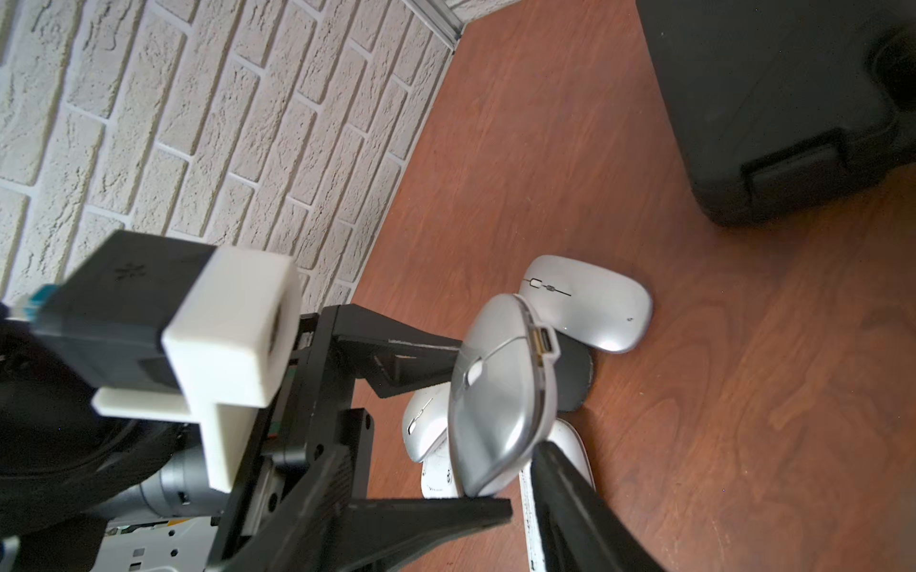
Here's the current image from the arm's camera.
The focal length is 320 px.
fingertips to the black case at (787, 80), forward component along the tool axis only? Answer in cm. 12.4cm
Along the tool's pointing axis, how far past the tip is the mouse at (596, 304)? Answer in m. 0.155m
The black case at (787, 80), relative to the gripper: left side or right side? right
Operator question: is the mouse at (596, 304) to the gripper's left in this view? no
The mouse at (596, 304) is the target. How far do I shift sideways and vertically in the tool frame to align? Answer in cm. 11.9cm right and 4.0cm down
